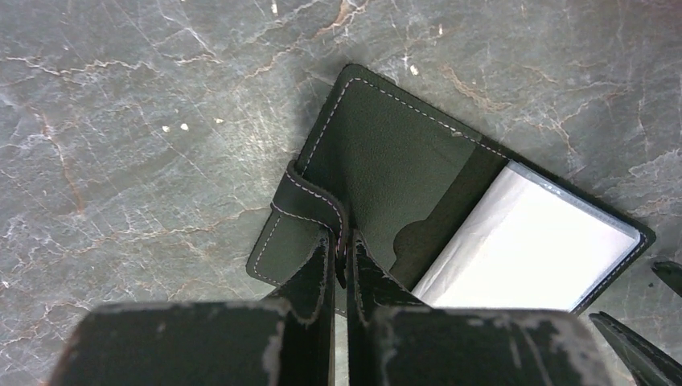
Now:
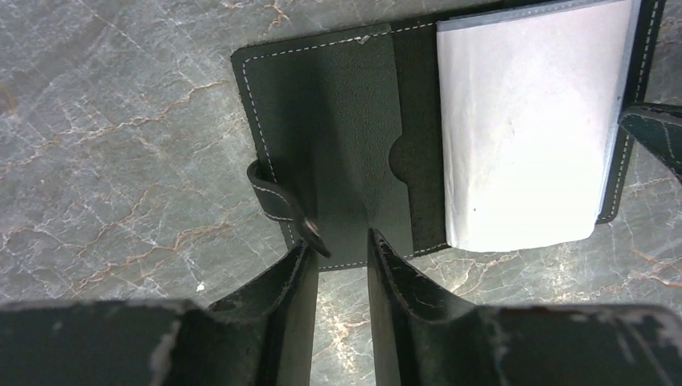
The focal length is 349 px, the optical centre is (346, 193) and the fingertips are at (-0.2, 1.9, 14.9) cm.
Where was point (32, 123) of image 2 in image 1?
[95, 222]
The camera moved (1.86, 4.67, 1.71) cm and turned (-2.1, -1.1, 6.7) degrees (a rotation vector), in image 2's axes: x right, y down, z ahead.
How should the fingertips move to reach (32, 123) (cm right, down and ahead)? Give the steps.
Match in image 1: (95, 222)
Lens distortion: small
Without the rotation = (95, 222) rotated by (2.1, 1.1, -6.7) degrees = (110, 237)
Disparity in y = 237 - 123 = 114 px
Pixels from centre = 237 - 193 = 44 px
Depth = (focal length * move down - pixels from centre * move ahead) / disparity = (349 * 4.67 - 44 * 1.71) / 114 = (1629.83 - 75.24) / 114 = 1554.59 / 114 = 13.6 cm
Right of the camera: about -12.4 cm
Down from the camera: about -2.8 cm
From the fingertips = (right, down, depth) - fingertips = (-12.4, -2.8, 13.6) - (-0.2, 1.9, 14.9) = (-12.2, -4.7, -1.3) cm
Between the fingers? no
